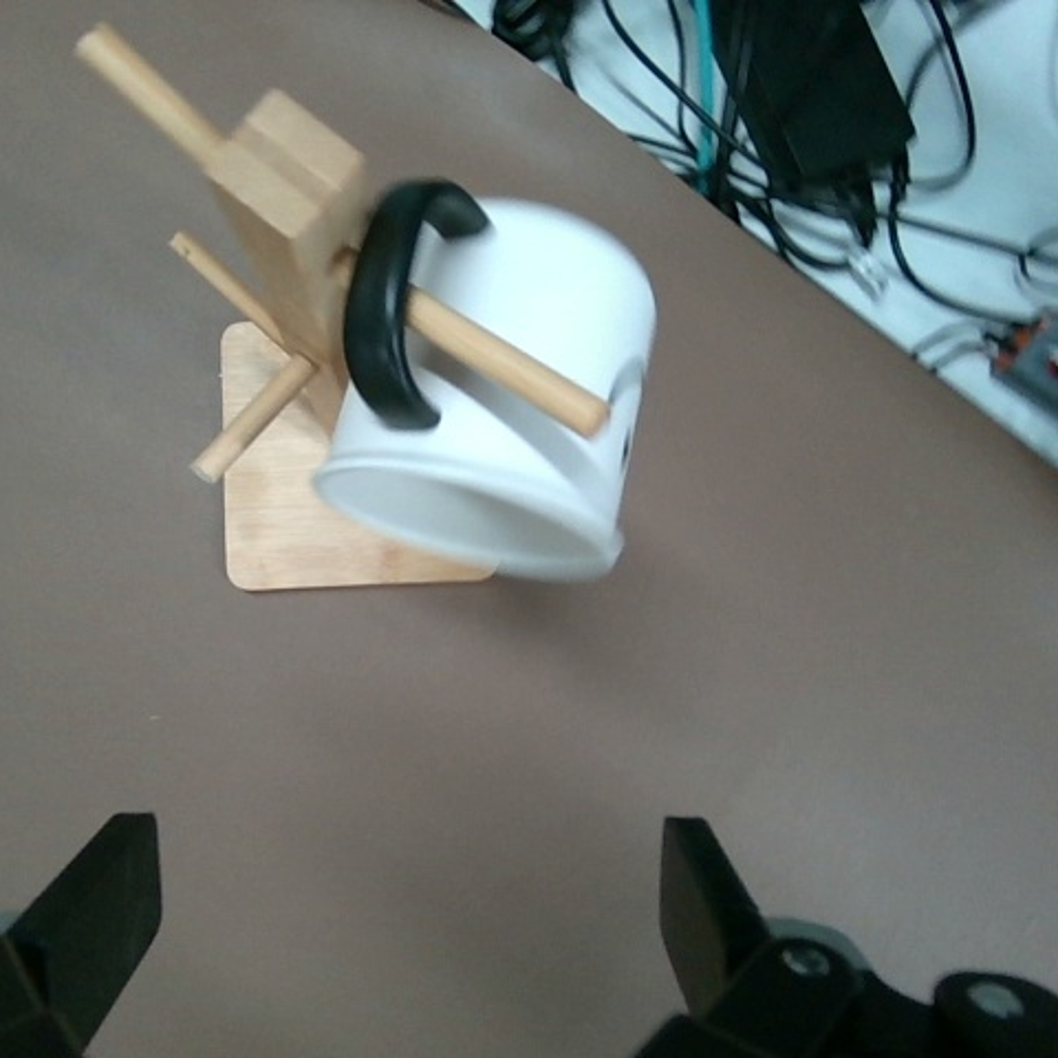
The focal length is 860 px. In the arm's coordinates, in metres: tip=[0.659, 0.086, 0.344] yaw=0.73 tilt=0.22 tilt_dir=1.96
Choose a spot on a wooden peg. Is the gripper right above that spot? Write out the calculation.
Wooden peg: at (492, 364)
Where the gripper would land: (406, 711)
Error right in the picture ≈ 0.020 m
Error up in the picture ≈ 0.104 m
Picture right, in the arm's axes = (cos(yaw), sin(yaw)) = (cos(0.73), sin(0.73)) = (0.745, 0.667)
Picture up, in the arm's axes = (-sin(yaw), cos(yaw)) = (-0.667, 0.745)
Move = error right × picture right + error up × picture up = 0.020 × (0.745, 0.667) + 0.104 × (-0.667, 0.745) = (-0.054, 0.091) m
Target = tip + move = (0.659, 0.086) + (-0.054, 0.091) = (0.605, 0.177) m
Length of the move = √((-0.054)² + 0.091²) = 0.106 m
Lined up (within 0.02 m)? 0.106 ≥ 0.02, so no
